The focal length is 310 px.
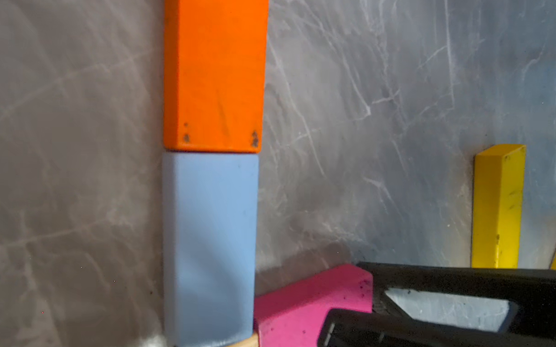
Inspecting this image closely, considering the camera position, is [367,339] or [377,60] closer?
[367,339]

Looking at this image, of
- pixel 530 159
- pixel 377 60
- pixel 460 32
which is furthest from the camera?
pixel 530 159

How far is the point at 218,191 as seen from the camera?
3.60 inches

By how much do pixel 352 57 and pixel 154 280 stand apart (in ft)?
0.38

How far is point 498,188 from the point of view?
0.670 ft

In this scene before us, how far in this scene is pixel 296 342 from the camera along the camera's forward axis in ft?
0.38

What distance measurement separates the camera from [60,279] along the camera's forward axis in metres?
0.08

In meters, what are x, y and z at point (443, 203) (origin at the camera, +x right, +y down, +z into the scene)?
(0.096, 0.018, 0.198)

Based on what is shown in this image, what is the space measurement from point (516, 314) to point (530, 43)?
0.18m

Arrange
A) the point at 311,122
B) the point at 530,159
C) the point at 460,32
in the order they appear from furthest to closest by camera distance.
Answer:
the point at 530,159, the point at 460,32, the point at 311,122

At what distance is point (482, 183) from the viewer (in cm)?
21.1

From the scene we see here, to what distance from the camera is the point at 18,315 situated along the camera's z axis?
7.3 centimetres

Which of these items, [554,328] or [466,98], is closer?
[554,328]

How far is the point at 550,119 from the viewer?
0.905 feet

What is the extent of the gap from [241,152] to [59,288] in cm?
6.7

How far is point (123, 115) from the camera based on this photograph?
0.286ft

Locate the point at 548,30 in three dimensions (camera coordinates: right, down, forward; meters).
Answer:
(0.181, -0.089, 0.252)

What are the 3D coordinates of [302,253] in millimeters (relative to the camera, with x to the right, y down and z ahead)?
(10, 33, 135)

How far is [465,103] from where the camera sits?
20.0 centimetres

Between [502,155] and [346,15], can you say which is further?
[502,155]

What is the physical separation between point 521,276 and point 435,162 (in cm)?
7.0

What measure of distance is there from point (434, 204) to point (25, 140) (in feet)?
0.65

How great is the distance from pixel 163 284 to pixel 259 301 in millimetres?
39
